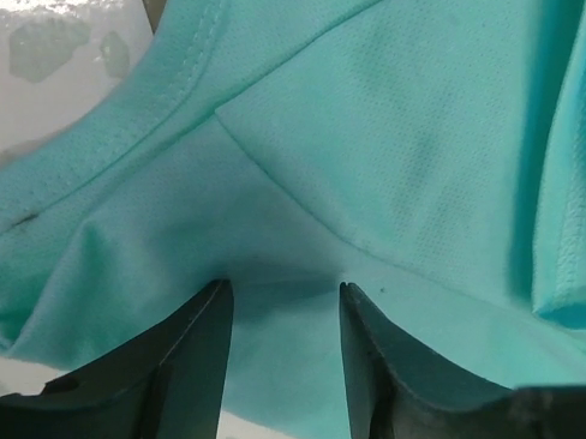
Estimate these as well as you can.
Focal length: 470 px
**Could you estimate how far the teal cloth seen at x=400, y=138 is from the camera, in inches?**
Roughly 5.5 inches.

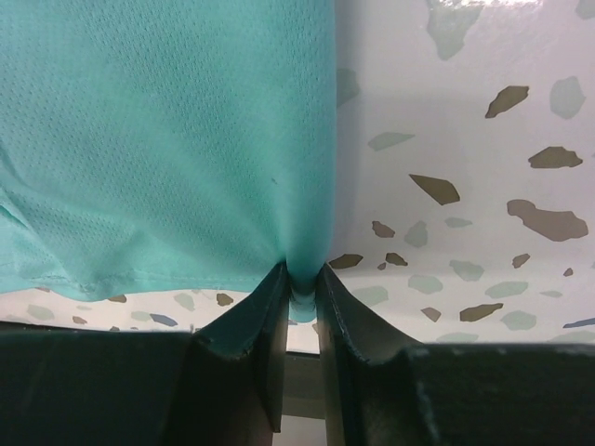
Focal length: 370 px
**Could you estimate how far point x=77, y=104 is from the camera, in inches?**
Roughly 3.8 inches.

